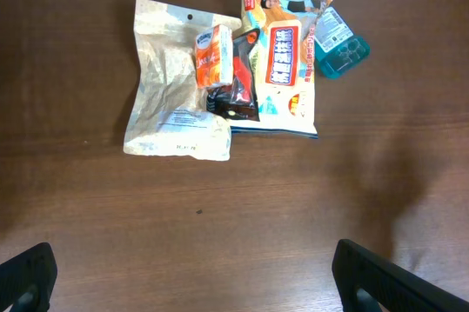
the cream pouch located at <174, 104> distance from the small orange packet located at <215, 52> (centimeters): 9
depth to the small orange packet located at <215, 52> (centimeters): 37
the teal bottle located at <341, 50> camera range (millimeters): 422
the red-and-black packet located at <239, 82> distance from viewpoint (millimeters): 393
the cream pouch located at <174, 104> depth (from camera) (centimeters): 39
